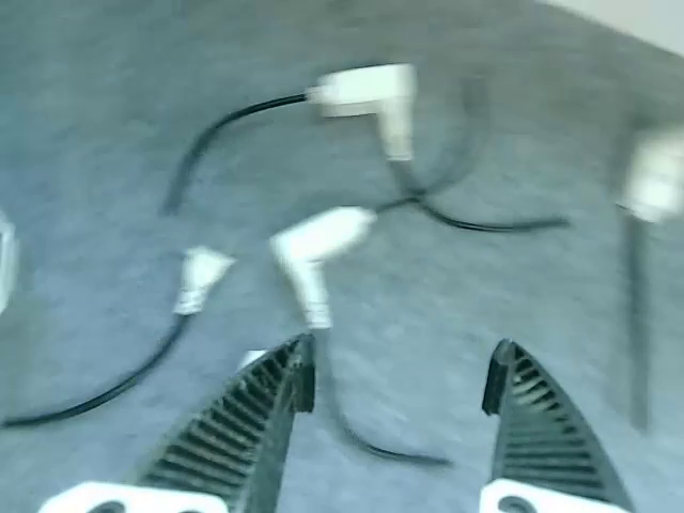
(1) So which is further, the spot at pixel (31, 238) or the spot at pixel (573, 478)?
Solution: the spot at pixel (31, 238)
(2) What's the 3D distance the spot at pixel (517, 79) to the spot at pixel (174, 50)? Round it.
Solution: 0.24 metres
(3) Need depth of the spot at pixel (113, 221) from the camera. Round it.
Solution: 0.31 metres
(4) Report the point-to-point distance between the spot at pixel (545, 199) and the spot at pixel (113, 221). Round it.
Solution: 0.28 metres
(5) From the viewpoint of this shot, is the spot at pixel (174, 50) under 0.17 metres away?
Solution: no
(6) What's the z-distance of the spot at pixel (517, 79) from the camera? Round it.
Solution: 0.34 metres
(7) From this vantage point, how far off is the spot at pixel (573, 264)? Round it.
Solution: 0.31 metres
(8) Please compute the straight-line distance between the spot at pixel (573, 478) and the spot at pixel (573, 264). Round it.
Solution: 0.25 metres
